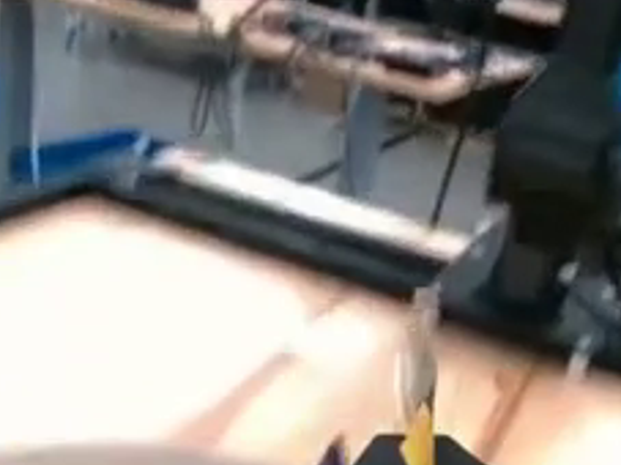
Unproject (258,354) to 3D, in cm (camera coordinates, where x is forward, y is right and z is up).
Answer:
(53.8, -3.2, -7.5)

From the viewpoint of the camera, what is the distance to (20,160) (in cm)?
291.5

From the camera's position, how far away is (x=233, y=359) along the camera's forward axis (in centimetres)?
53.0

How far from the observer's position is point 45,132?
333.1 cm

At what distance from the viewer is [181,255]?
2.175 ft

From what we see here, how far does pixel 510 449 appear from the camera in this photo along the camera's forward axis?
1.577 feet

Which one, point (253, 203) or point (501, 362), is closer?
point (501, 362)

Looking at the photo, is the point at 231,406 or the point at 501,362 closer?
the point at 231,406

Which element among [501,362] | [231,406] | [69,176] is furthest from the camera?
[69,176]

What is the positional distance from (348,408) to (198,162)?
1.401ft

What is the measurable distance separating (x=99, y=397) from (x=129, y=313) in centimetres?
10.5

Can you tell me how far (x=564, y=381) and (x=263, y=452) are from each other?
9.12 inches

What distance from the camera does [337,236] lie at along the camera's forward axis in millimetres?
706

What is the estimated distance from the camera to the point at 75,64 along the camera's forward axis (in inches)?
174.18

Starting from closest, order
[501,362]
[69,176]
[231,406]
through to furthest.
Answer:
1. [231,406]
2. [501,362]
3. [69,176]

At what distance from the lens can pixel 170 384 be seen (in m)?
0.491

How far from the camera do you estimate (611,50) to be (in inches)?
21.44

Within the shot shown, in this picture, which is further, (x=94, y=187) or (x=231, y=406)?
(x=94, y=187)

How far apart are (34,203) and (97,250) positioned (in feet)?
0.270

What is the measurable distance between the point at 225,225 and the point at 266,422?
25.8 centimetres

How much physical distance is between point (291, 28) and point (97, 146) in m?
1.181

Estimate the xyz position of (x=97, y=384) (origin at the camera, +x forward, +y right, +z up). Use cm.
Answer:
(47.9, -11.6, -8.3)

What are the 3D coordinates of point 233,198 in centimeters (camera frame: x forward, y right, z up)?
(75.5, -6.4, 2.7)
